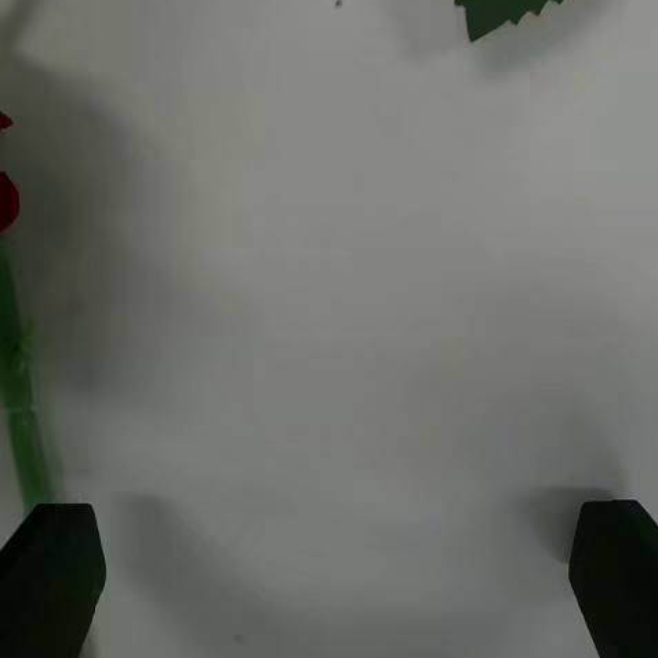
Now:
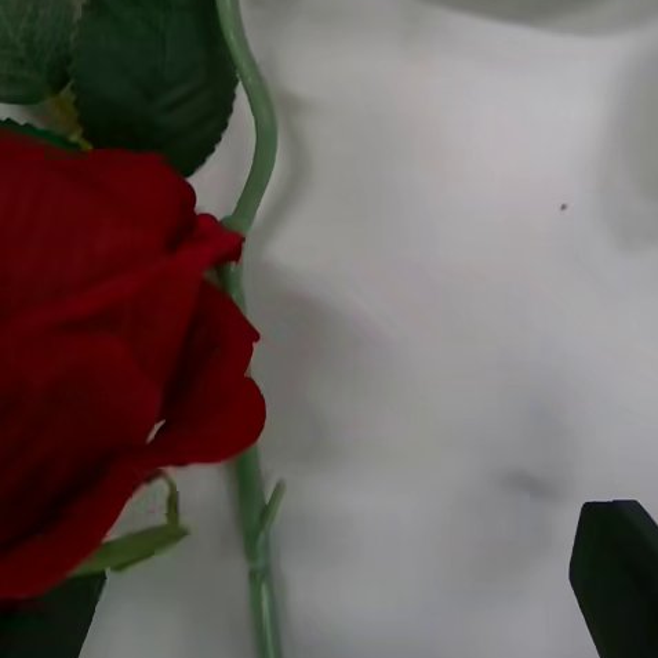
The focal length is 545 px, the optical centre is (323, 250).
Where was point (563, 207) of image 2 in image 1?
[338, 3]
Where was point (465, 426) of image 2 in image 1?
[229, 264]
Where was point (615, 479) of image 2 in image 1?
[389, 324]
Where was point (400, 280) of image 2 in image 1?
[156, 93]
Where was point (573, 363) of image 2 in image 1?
[344, 191]
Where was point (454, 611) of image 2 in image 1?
[223, 464]
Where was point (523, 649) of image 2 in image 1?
[293, 503]
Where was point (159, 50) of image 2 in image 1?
out of view
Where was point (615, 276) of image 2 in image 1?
[393, 86]
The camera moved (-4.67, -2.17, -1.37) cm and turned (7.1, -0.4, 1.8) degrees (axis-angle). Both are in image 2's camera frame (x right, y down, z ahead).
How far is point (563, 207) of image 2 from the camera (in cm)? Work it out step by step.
Match in image 1: (338, 3)
Lens distortion: small
With the camera's turn undone = (338, 3) rotated by (-7.1, 0.4, -1.8) degrees = (335, 80)
Disparity in x = 335 − 563 = -228 px
Pixels from centre = 335 − 323 = 12 px
Depth = (focal length × move right − pixels from centre × move ahead) ÷ disparity = (545 × (-4.67) − 12 × (-1.37)) ÷ (-228) = (-2545.15 − (-16.44)) ÷ (-228) = -2528.71 ÷ (-228) = 11.1 cm
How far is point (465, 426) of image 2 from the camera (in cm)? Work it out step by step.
Match in image 1: (229, 264)
Lens distortion: small
With the camera's turn undone = (229, 264) rotated by (-7.1, 0.4, -1.8) degrees = (233, 335)
Disparity in x = 233 − 465 = -232 px
Pixels from centre = 233 − 323 = -90 px
Depth = (focal length × move right − pixels from centre × move ahead) ÷ disparity = (545 × (-4.67) − (-90) × (-1.37)) ÷ (-232) = (-2545.15 − 123.3) ÷ (-232) = -2668.45 ÷ (-232) = 11.5 cm
